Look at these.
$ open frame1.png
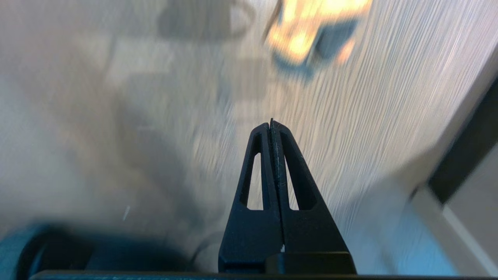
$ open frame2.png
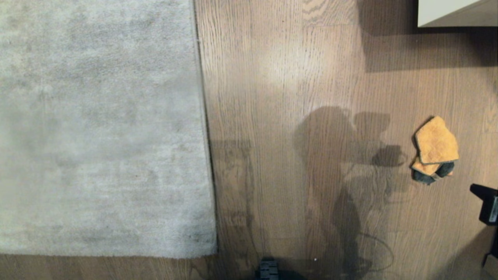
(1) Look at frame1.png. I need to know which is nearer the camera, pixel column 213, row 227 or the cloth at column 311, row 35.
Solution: That would be the cloth at column 311, row 35.
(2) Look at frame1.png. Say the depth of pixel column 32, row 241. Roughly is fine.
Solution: 40cm from the camera.
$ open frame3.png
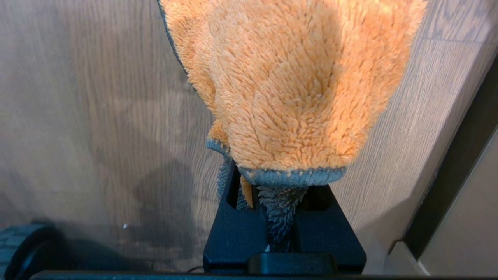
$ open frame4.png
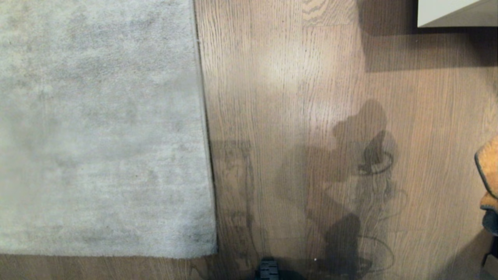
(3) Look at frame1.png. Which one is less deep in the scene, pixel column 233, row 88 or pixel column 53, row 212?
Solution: Closer: pixel column 233, row 88
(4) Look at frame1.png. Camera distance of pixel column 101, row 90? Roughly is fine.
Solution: Close to 30cm.
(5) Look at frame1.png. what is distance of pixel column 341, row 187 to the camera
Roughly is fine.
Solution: Maybe 49cm.
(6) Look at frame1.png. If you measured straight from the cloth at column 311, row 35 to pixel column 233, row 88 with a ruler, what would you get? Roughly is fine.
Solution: Around 11cm.
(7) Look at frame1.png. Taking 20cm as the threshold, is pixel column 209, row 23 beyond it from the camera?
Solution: Yep
